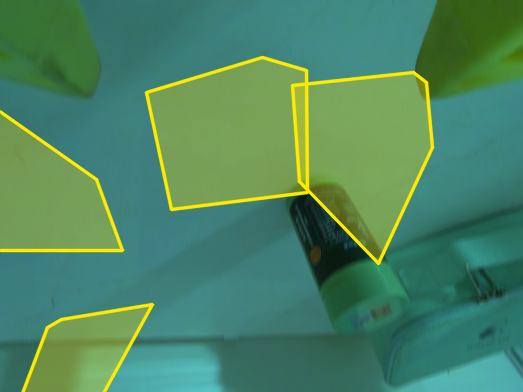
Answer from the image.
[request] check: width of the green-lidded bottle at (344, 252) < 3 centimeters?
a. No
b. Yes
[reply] a. No
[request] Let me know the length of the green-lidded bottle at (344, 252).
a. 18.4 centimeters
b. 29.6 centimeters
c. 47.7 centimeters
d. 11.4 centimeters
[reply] d. 11.4 centimeters
